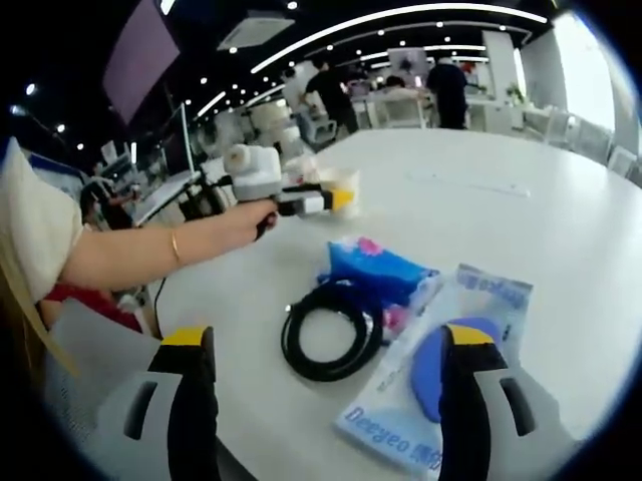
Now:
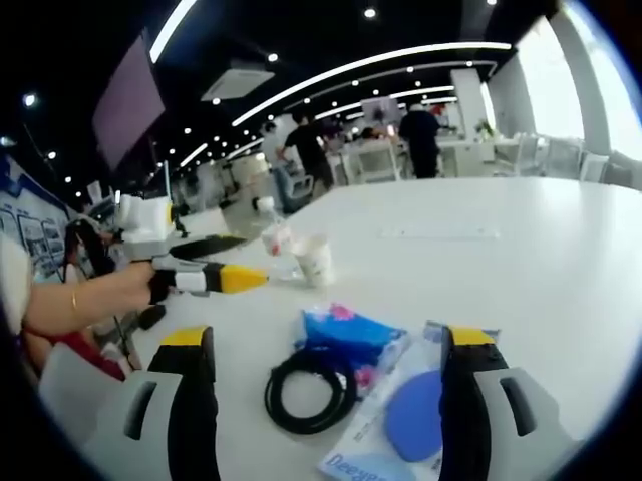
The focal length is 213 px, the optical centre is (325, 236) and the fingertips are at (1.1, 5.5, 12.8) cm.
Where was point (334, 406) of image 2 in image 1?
[357, 350]
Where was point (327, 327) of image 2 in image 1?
[354, 260]
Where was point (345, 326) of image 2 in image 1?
[374, 260]
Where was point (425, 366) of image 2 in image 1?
[457, 312]
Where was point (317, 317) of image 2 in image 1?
[344, 249]
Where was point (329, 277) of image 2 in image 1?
[357, 210]
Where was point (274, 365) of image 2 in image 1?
[294, 301]
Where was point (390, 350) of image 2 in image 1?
[423, 289]
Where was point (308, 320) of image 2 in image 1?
[334, 252]
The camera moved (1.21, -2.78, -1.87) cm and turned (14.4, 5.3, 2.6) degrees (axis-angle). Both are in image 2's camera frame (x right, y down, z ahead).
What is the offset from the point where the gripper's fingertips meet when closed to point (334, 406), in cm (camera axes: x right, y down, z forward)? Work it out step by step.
In image 1: (357, 350)
Lens distortion: too large to triangulate
Estimated depth ~ 16.8 cm
Right of the camera ~ 1.0 cm
Down from the camera ~ 17.6 cm
Offset = (right, down, depth) - fingertips = (1.0, 17.6, 16.8) - (1.1, 5.5, 12.8) = (-0.1, 12.1, 4.0) cm
Between the fingers? no
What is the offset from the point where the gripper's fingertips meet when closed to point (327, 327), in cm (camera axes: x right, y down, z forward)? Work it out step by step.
In image 1: (354, 260)
Lens distortion: small
With the camera's turn undone = (354, 260) rotated by (-14.4, -5.3, -2.6) degrees = (338, 316)
Shift in x = 338 - 327 = 11 px
Pixels from centre = 338 - 325 = 13 px
Depth = (focal length * move right - pixels from centre * move ahead) / shift = (213 * 1.21 - 13 * (-1.87)) / 11 = (257.73 - (-24.31)) / 11 = 282.04 / 11 = 25.6 cm
Right of the camera ~ 0.3 cm
Down from the camera ~ 11.7 cm
Offset = (right, down, depth) - fingertips = (0.3, 11.7, 25.6) - (1.1, 5.5, 12.8) = (-0.8, 6.2, 12.8) cm
Between the fingers? no
